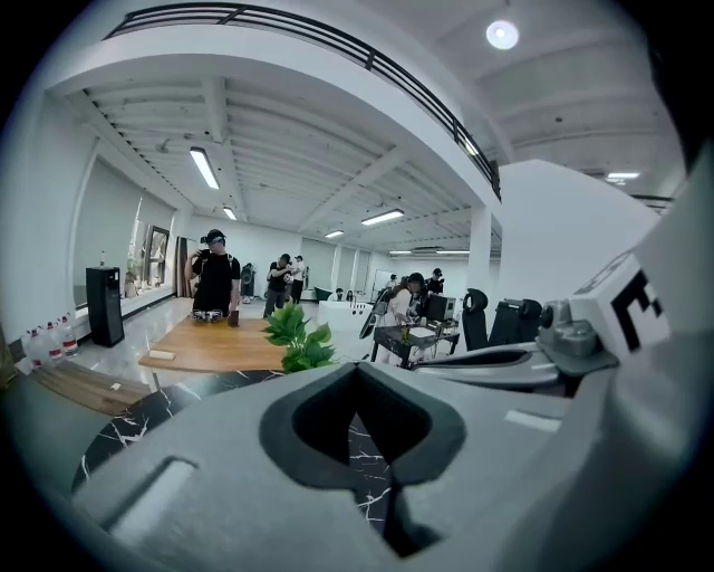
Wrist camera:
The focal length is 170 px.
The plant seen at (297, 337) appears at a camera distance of 18.6 inches.
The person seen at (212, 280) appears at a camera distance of 58.8 inches.
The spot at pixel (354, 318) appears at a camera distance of 162.1 inches.
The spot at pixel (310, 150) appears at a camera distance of 70.4 inches.
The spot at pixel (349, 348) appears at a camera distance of 120.5 inches.
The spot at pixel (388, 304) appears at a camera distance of 80.1 inches.
